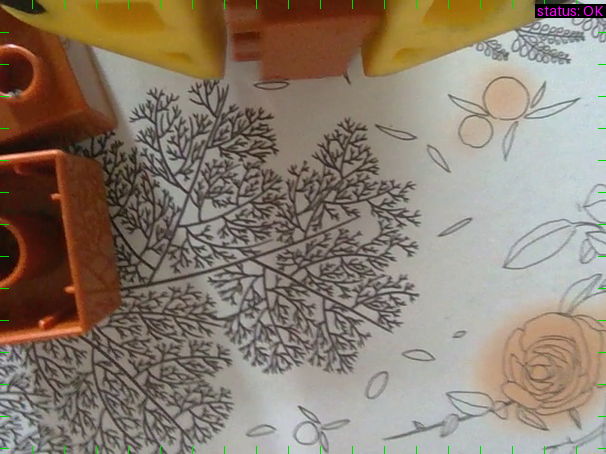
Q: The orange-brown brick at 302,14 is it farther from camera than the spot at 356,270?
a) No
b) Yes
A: a)
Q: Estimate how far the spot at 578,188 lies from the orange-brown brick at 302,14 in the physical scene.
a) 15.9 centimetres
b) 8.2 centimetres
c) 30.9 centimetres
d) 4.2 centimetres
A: b)
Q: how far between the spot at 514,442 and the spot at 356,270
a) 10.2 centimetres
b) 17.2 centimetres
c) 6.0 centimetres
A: c)
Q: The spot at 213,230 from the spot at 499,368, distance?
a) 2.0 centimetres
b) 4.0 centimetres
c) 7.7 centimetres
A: c)
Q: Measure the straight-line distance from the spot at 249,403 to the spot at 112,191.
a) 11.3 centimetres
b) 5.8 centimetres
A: b)
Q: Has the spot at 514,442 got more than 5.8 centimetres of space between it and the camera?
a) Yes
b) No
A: a)
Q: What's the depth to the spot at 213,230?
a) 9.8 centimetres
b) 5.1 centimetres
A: a)
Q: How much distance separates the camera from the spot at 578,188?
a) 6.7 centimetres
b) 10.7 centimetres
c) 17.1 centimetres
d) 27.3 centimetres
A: b)
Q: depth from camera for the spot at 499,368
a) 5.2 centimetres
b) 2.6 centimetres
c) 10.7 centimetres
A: c)
